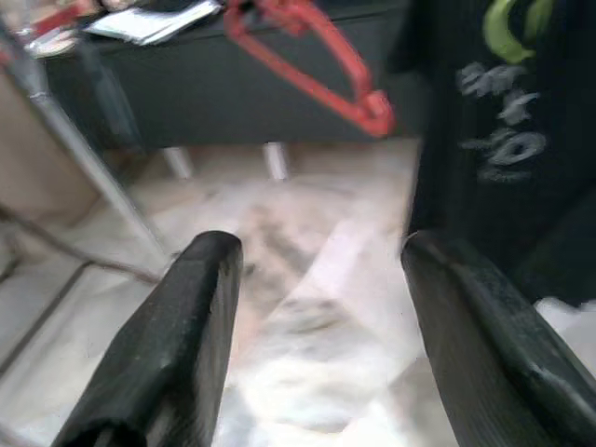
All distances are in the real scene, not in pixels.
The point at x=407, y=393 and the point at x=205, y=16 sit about 0.983 m from each other.
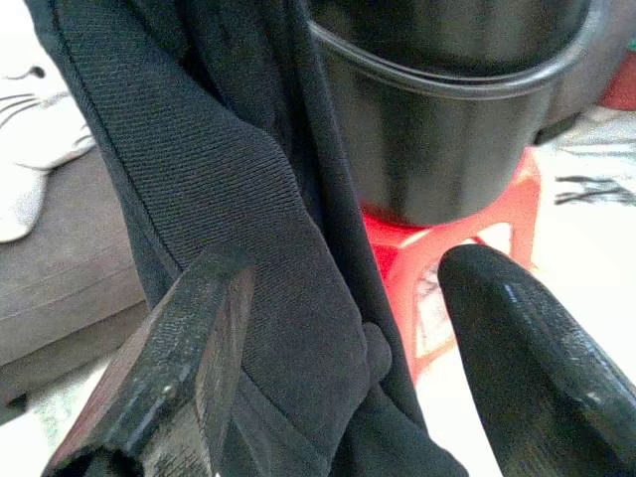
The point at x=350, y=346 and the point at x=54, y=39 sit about 0.123 m from each other.
